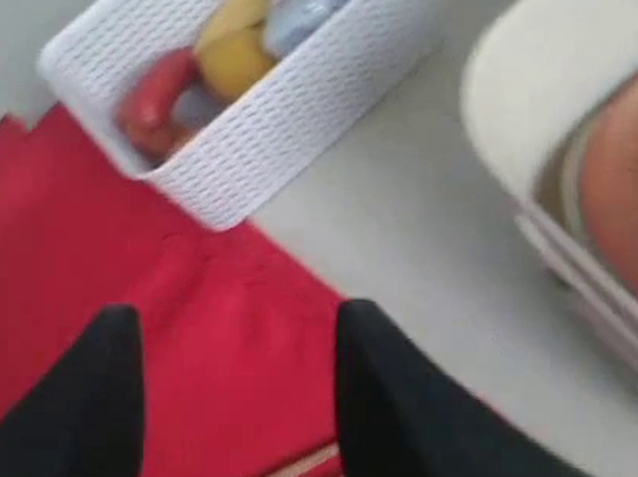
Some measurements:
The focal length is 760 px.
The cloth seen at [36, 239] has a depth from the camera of 51.4 centimetres.
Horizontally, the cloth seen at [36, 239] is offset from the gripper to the left.
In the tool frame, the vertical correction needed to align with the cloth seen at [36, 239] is 16.4 centimetres down.
